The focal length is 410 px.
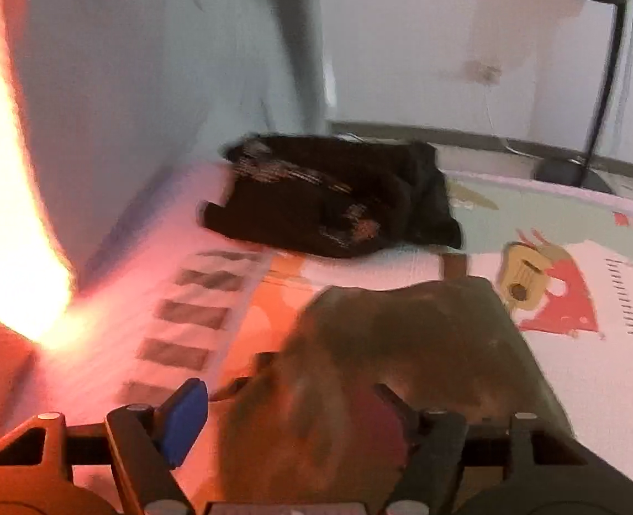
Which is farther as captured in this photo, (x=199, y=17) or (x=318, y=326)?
(x=199, y=17)

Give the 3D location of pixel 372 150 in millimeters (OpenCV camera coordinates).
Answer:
(73, -140, 522)

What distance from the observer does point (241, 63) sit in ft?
2.791

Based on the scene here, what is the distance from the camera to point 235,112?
2.853ft

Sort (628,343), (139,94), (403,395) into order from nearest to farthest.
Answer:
(403,395) → (628,343) → (139,94)

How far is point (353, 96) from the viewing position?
55.30 inches

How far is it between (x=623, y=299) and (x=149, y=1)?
28.99 inches

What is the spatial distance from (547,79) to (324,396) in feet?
4.523

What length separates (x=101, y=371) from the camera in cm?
36.9

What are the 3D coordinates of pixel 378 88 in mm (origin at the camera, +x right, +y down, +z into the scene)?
(223, -595, 1360)

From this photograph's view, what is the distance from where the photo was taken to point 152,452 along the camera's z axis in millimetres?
72

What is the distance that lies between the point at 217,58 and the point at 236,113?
170mm

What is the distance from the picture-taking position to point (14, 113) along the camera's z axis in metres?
0.317

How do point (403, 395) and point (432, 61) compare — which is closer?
point (403, 395)

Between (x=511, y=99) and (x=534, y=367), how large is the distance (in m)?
1.290

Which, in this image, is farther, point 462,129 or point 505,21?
point 462,129

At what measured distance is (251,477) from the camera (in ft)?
0.735

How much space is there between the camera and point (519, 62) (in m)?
1.136

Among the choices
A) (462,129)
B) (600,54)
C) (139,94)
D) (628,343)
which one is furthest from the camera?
(462,129)

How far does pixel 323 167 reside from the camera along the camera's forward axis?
50.6cm

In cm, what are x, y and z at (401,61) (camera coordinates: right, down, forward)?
(29.4, -66.3, 126.4)

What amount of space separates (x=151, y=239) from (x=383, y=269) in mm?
291

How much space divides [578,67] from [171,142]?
4.214 feet
